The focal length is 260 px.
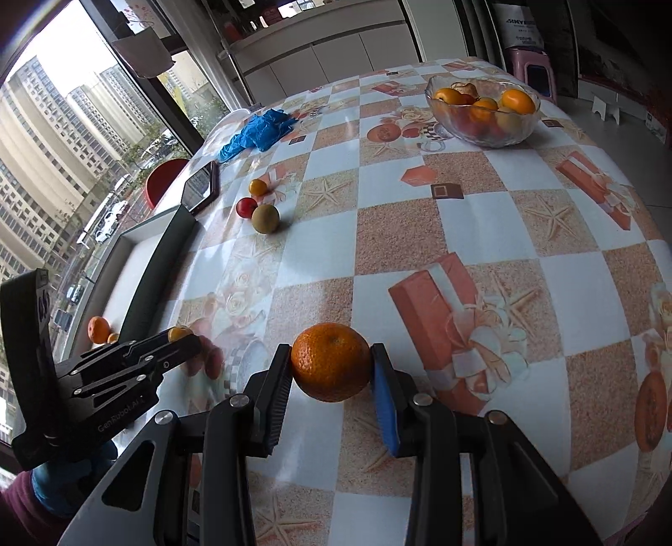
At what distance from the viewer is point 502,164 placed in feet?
0.574

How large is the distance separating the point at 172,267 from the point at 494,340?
0.332 metres

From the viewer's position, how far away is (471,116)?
6.31 inches

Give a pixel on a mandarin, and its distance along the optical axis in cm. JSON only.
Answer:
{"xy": [331, 361], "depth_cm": 10.1}

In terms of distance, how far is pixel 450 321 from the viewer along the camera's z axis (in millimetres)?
133

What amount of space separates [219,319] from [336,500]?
0.162 m

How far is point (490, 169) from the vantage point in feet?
0.581

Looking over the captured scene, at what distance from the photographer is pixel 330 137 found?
11.81 inches

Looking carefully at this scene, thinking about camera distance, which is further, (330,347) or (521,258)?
(521,258)

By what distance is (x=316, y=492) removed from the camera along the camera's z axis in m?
0.108

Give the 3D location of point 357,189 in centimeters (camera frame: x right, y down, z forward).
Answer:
(2.5, -8.8, 21.9)

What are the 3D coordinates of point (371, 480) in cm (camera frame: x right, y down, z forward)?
(2.2, 9.8, 10.3)

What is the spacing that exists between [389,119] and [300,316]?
0.278m

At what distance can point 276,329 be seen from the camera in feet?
0.572

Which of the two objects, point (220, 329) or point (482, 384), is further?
point (220, 329)

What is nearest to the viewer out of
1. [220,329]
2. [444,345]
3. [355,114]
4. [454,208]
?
[444,345]

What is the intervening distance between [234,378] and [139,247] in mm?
359

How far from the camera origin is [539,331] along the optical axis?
10.7 centimetres
